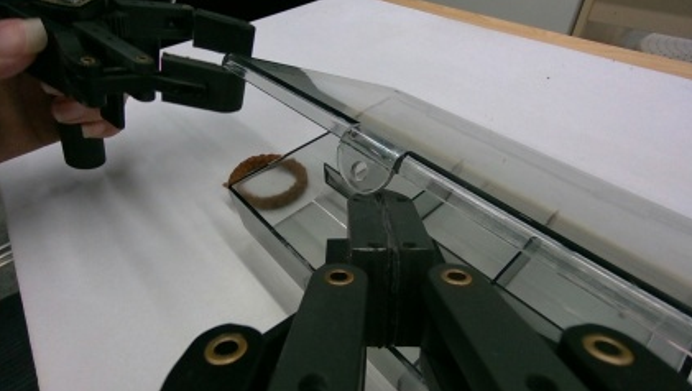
Measured point to point, the surface at <600, 321> and the surface at <403, 329> are fourteen centimetres apart.
The 3D distance between the surface at <452, 242> and the surface at <104, 76> comes to twenty centimetres.
The distance between the lens and the surface at <600, 321> is seventeen centimetres.
Along the camera's viewing axis, the surface at <171, 32> is twenty-three centimetres out.
From the viewpoint of this photo, the surface at <452, 242> is twenty centimetres away.
